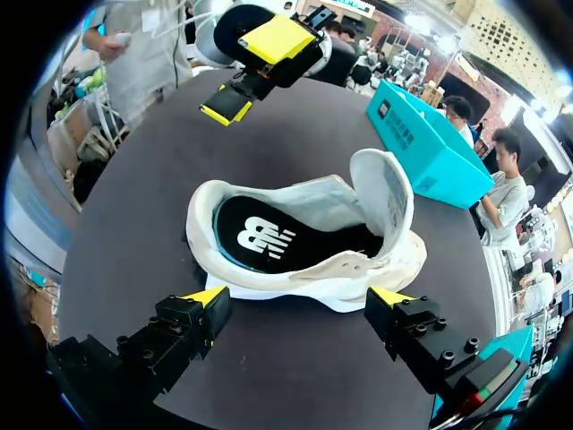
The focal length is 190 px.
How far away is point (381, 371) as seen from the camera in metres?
0.171

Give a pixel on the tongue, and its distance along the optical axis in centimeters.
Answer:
(380, 184), 12.6 centimeters

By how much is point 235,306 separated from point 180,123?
0.393 meters

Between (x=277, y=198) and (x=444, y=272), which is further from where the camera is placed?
(x=444, y=272)

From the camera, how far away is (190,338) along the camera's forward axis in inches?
2.21

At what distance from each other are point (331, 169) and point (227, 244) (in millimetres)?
257

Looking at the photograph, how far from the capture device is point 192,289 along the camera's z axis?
0.590 feet

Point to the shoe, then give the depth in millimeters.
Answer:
(305, 277), 127 millimeters

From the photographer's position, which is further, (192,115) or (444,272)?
(192,115)

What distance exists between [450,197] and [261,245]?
48.3 centimetres

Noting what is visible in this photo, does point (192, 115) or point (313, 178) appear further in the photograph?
point (192, 115)

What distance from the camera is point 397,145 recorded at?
386 millimetres

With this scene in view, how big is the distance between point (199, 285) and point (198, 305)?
138 mm

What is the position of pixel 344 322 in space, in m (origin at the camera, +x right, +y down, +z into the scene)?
(0.055, 0.123, 0.201)

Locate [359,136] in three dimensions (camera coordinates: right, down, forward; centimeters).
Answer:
(15.3, -21.3, 42.8)

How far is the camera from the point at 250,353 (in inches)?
6.32

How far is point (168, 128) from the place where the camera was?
0.998 ft

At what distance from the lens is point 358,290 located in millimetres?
160

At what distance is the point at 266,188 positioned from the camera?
275mm
